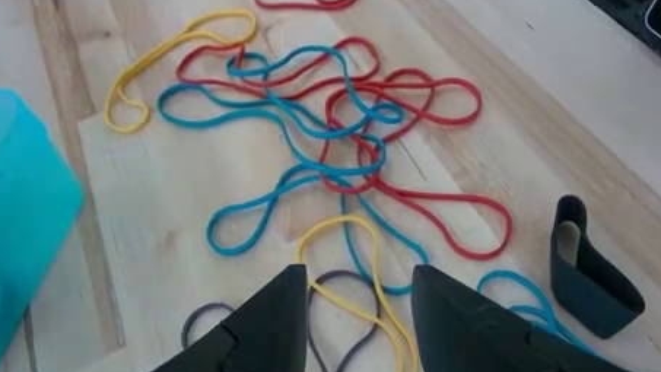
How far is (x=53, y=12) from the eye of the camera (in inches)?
14.21

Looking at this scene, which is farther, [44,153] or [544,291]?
[44,153]

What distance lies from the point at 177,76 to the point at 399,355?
21.9 cm

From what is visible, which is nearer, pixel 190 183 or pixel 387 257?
pixel 387 257

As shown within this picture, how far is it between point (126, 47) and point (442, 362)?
1.046 ft

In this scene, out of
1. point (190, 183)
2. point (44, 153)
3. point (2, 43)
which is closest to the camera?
point (44, 153)

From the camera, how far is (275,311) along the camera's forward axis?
7.9 cm

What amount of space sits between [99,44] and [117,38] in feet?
0.043

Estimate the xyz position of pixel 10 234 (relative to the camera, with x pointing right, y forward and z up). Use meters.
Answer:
(-0.148, 0.212, -0.022)

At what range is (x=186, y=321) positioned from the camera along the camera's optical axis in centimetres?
21.6

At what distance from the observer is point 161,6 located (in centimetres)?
34.7

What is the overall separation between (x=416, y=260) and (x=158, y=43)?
0.762 feet

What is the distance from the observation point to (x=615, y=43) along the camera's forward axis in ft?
0.905

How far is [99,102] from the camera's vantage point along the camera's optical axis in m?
0.302

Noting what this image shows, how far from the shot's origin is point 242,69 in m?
0.299

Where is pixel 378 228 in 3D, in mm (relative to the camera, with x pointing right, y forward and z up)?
(23, 231, -21)

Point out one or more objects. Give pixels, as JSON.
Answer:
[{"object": "wide black band", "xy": [588, 274]}]

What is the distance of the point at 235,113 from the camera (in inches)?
11.07
